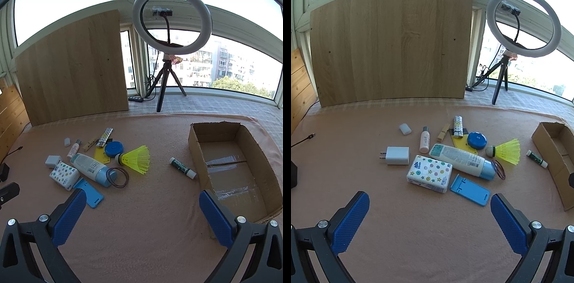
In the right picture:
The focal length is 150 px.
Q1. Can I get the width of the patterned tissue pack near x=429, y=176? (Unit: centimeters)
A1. 7.5

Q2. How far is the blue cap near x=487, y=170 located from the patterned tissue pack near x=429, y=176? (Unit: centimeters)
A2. 11.6

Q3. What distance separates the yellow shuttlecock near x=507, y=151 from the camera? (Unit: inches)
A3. 11.6

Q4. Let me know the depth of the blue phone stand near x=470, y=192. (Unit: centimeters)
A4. 26.6

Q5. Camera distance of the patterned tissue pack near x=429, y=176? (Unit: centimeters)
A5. 26.0

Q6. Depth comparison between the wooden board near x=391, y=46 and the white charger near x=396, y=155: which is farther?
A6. wooden board

